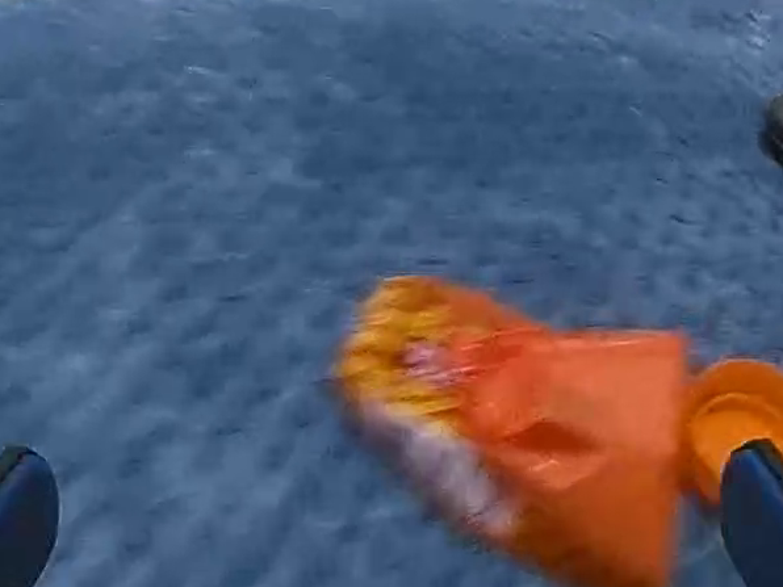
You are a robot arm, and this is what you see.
At what distance from the camera does the orange round lid at (745, 401) appear? [meters] No need to be exact.

The orange round lid at (745, 401) is at a depth of 0.19 meters.

Whats the length of the orange snack wrapper at (540, 436)
[meters] No need to be exact.

The physical length of the orange snack wrapper at (540, 436) comes to roughly 0.07 meters.

Tell me which of the orange snack wrapper at (540, 436) and the blue rug at (95, 229) is more distant from the lens.

Ranking the orange snack wrapper at (540, 436) and the blue rug at (95, 229) by depth, the farther comes out as the blue rug.

